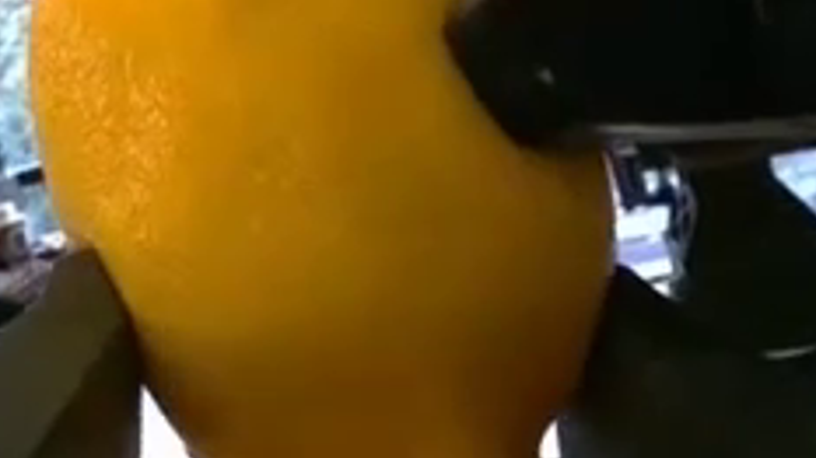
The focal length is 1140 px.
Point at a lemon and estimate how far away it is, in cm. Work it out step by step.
Position in the image: (355, 253)
Opposite edges: (134, 325), (488, 119)
Size in pixels = √((488 - 134)² + (325 - 119)²) = 410 px
Physical size ≈ 3.2 cm
Distance from the camera = focal length × physical size / size in pixels = 1140 × 3.2 / 410 = 8.9 cm
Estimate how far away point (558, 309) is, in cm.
9.0
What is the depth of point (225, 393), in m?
0.09
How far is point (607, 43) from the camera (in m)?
0.09
